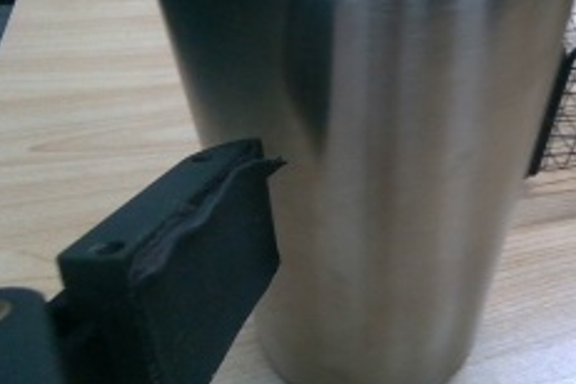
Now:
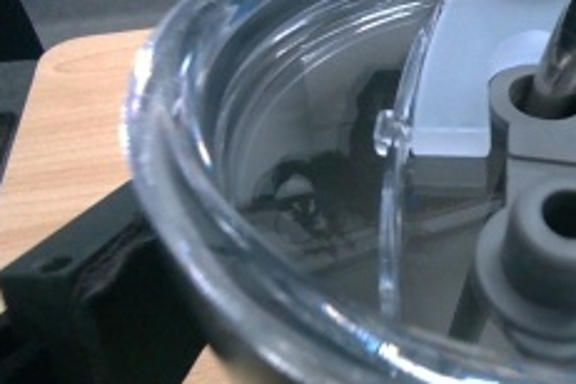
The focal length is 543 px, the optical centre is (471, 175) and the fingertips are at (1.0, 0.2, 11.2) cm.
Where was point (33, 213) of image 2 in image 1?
[22, 89]
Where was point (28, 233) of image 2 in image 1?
[19, 103]
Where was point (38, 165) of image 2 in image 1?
[26, 54]
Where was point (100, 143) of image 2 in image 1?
[83, 41]
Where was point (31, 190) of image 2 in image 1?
[19, 71]
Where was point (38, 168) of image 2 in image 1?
[26, 55]
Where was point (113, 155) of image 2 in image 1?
[94, 50]
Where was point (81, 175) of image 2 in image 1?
[66, 64]
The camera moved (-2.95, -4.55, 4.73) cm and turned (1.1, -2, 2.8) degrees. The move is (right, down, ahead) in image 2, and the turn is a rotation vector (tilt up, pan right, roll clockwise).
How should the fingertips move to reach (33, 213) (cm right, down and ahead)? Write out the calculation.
In image 1: (22, 89)
Lens distortion: small
With the camera's turn undone = (22, 89) rotated by (-1.1, 2, -2.8) degrees = (51, 123)
Disparity in y = 123 − 213 = -90 px
Pixels from centre = 123 − 175 = -52 px
Depth = (focal length × move down − pixels from centre × move ahead) ÷ disparity = (543 × (-4.55) − (-52) × 4.73) ÷ (-90) = (-2470.65 − (-245.96)) ÷ (-90) = -2224.69 ÷ (-90) = 24.7 cm
Right of the camera ≈ -20.1 cm
Down from the camera ≈ 1.8 cm
From the fingertips = (right, down, depth) − fingertips = (-20.1, 1.8, 24.7) − (1.0, 0.2, 11.2) = (-21.1, 1.6, 13.5) cm
If I closed now, would that point be between the fingertips? no
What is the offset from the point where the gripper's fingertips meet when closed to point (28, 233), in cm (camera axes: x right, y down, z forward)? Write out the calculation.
In image 1: (19, 103)
Lens distortion: small
With the camera's turn undone = (19, 103) rotated by (-1.1, 2, -2.8) degrees = (48, 136)
Disparity in y = 136 − 233 = -97 px
Pixels from centre = 136 − 175 = -39 px
Depth = (focal length × move down − pixels from centre × move ahead) ÷ disparity = (543 × (-4.55) − (-39) × 4.73) ÷ (-97) = (-2470.65 − (-184.47)) ÷ (-97) = -2286.18 ÷ (-97) = 23.6 cm
Right of the camera ≈ -19.5 cm
Down from the camera ≈ 2.6 cm
From the fingertips = (right, down, depth) − fingertips = (-19.5, 2.6, 23.6) − (1.0, 0.2, 11.2) = (-20.5, 2.4, 12.4) cm
If I closed now, would that point be between the fingertips? no
